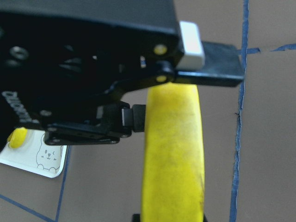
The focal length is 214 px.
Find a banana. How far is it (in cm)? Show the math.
Position in the image: (173, 157)
Endpoints: (145, 151), (204, 154)
Apparent size = sqrt((204 - 145)**2 + (154 - 151)**2) = 59 px
Actual size ~ 3.5 cm
Distance from the camera = focal length * actual size / apparent size = 214 * 3.5 / 59 = 12.7 cm
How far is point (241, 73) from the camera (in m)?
0.10
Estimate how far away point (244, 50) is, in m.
0.37
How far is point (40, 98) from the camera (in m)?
0.10
